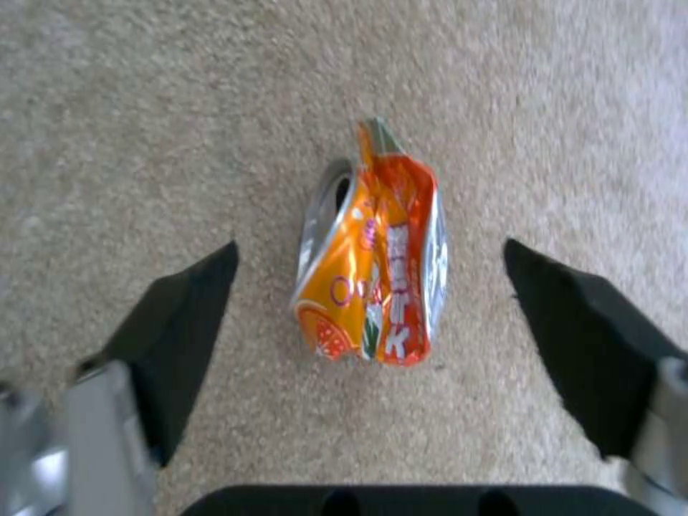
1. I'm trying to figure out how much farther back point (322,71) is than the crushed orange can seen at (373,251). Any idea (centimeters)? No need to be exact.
4
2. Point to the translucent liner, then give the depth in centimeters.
translucent liner not found
